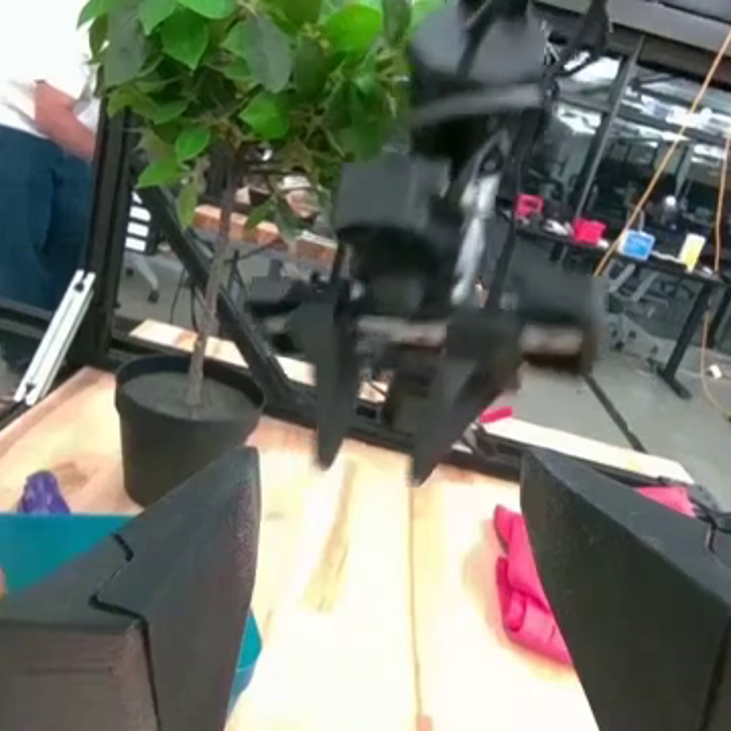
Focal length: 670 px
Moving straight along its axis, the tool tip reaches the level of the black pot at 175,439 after 33.9 cm.
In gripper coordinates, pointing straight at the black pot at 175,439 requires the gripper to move down.
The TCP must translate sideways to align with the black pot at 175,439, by 13.4 cm to the left.
